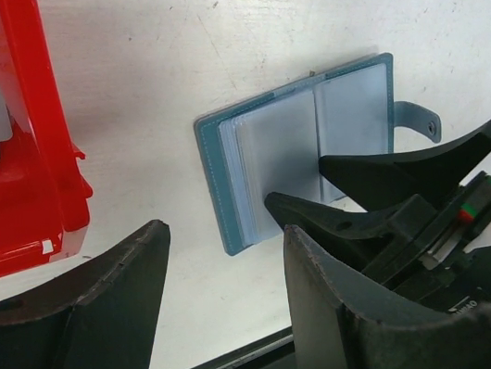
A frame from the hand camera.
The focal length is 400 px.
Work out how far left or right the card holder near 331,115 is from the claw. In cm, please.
right by 7.0 cm
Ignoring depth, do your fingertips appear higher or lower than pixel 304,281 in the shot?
higher
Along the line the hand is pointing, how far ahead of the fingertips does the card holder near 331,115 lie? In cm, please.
about 13.9 cm
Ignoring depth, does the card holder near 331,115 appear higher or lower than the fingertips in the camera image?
higher
